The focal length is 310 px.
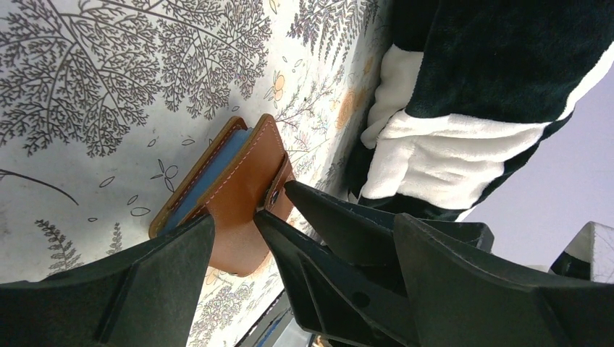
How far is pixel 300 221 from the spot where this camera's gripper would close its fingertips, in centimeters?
20.0

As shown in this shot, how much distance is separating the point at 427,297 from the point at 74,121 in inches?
4.98

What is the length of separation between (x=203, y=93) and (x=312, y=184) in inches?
8.09

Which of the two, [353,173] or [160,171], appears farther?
[353,173]

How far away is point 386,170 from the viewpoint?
354 millimetres

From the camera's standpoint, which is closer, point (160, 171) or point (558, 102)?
point (160, 171)

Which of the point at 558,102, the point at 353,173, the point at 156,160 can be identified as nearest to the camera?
the point at 156,160

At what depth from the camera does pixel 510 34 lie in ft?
0.80

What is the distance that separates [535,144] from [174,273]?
15.01 inches

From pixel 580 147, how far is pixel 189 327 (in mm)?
756

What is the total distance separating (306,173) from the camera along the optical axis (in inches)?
11.79

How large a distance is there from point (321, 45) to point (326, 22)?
1.5 centimetres

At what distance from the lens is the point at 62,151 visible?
0.304 feet

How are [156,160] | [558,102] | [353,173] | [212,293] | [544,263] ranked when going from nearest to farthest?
[156,160] < [212,293] < [558,102] < [353,173] < [544,263]

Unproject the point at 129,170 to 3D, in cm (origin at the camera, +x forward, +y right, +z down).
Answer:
(11.7, -6.8, -0.3)

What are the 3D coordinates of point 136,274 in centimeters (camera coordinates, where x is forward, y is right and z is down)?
(8.1, -4.5, 2.6)

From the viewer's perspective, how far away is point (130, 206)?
12.4cm

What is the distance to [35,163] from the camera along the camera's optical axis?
0.09 metres

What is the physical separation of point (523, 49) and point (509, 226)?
1.881 feet

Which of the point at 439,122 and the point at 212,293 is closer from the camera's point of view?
the point at 212,293

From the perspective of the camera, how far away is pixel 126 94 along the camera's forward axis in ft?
0.34

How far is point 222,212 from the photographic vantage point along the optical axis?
0.505 ft

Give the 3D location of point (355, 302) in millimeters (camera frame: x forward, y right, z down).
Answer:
(148, 23, 60)

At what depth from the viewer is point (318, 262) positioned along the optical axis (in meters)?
0.16

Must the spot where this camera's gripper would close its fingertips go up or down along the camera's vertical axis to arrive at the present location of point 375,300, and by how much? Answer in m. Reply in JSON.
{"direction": "down", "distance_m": 0.040}

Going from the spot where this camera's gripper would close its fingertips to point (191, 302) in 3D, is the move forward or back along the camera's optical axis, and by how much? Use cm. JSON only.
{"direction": "back", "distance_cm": 2.9}

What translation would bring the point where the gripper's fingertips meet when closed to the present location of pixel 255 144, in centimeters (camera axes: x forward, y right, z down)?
(0.7, -2.4, -3.5)
